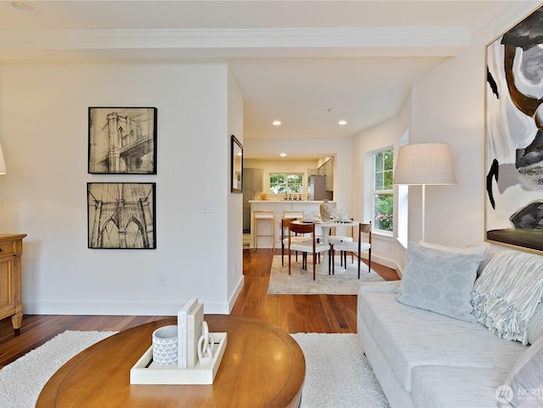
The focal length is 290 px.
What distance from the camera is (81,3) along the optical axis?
6.91 feet

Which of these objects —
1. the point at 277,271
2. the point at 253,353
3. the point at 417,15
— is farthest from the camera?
the point at 277,271

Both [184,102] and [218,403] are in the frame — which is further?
[184,102]

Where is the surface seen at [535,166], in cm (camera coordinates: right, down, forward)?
(154, -22, 165)

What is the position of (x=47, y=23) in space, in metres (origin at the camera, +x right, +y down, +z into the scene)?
(-1.82, -1.46, 2.38)

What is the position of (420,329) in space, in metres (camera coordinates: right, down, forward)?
(0.77, 0.65, 1.49)

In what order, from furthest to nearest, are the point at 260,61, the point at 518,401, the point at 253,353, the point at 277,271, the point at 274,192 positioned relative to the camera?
the point at 274,192
the point at 277,271
the point at 260,61
the point at 253,353
the point at 518,401

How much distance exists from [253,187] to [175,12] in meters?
7.37

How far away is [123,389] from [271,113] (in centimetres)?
405

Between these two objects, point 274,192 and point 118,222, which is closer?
point 118,222

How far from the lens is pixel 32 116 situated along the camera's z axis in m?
2.89

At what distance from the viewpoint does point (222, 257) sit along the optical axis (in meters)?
2.87

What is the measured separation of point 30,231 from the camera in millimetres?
2914

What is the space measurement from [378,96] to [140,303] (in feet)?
12.0

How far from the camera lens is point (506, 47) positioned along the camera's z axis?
193 cm

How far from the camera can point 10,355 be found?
214 centimetres

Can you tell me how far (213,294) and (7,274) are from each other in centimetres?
168

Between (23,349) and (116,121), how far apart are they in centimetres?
204

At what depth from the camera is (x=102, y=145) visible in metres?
2.86

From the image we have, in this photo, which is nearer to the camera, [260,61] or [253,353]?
[253,353]

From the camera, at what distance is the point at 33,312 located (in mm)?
2901

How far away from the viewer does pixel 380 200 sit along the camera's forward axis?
5.20 metres

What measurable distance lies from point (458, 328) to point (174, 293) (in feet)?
7.87
